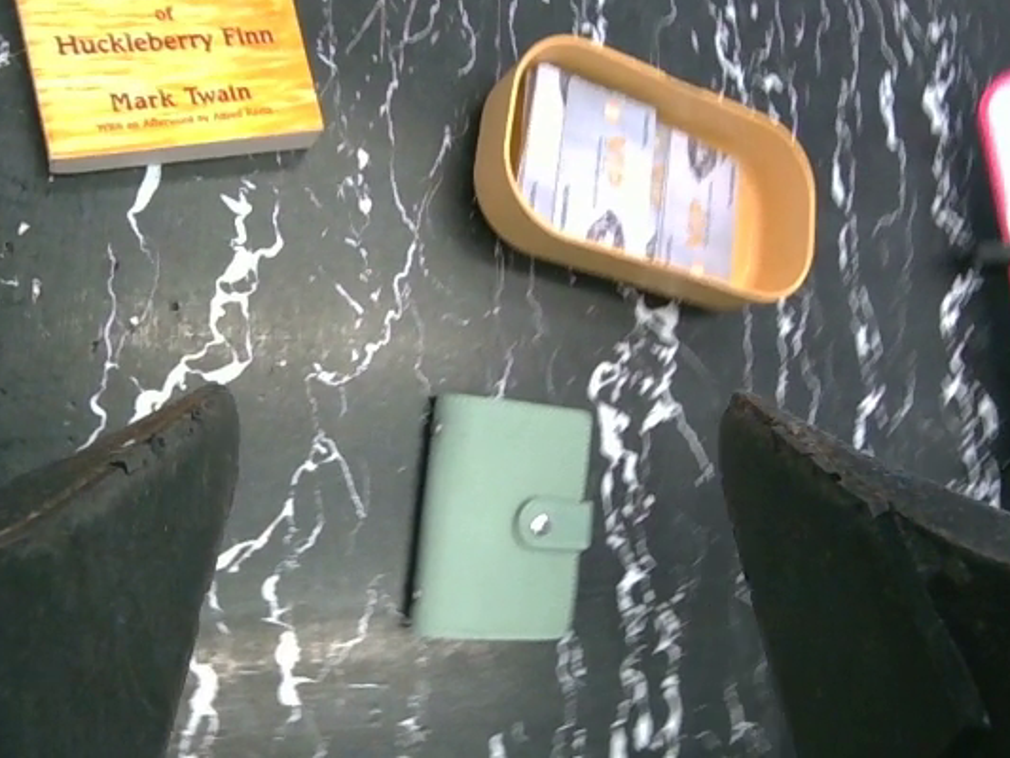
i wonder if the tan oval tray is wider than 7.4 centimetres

Yes

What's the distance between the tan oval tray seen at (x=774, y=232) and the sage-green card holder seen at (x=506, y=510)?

I'd say 22.4 centimetres.

